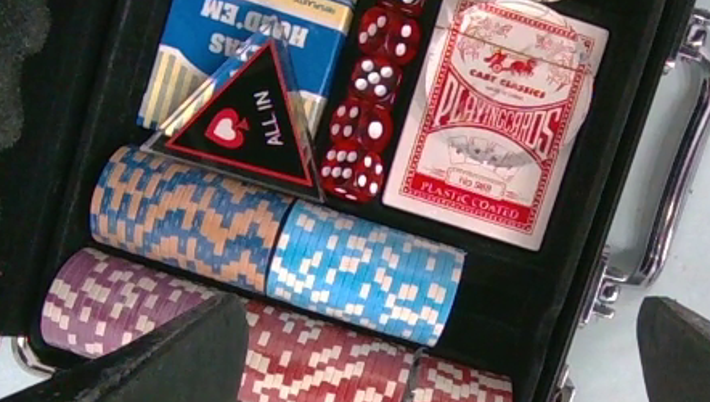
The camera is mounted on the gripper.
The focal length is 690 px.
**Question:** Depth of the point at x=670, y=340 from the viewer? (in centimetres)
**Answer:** roughly 12.0 centimetres

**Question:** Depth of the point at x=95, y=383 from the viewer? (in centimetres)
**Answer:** roughly 9.9 centimetres

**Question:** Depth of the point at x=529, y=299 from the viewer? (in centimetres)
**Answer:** roughly 26.8 centimetres

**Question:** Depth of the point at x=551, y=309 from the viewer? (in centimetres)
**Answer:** roughly 25.3 centimetres

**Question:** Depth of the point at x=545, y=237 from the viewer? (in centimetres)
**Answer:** roughly 26.6 centimetres

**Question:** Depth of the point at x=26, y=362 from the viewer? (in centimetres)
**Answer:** roughly 28.4 centimetres

